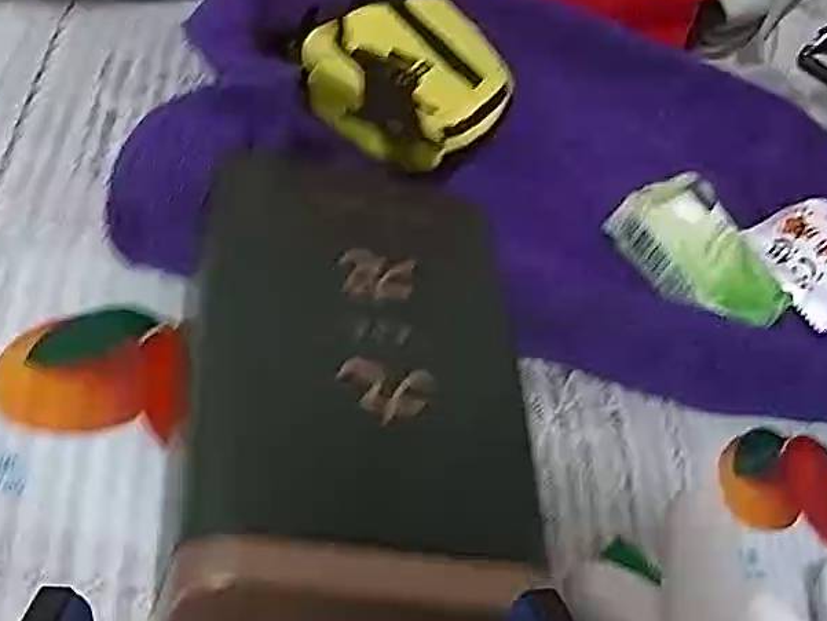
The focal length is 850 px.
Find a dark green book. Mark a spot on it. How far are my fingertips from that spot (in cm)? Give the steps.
Where the fingertips would meet: pixel (297, 610), depth: about 13.1 cm
Dark green book: pixel (348, 398), depth: about 17.7 cm
Ahead = object depth - fingertip depth = 17.7 - 13.1 = 4.6 cm
Right of the fingertips: about 1.1 cm
Down from the fingertips: about -3.3 cm
Distance = sqrt(ahead^2 + right^2 + down^2) = sqrt(4.6^2 + 1.1^2 + (-3.3)^2) = 5.8 cm
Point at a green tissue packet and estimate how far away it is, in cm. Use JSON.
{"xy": [699, 247], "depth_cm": 30.7}
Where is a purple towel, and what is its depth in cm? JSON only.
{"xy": [534, 205], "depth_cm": 32.9}
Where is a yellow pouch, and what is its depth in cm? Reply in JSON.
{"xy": [406, 88], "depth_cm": 28.8}
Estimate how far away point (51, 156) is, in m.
0.28
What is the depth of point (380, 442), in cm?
17.3
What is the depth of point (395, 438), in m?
0.17
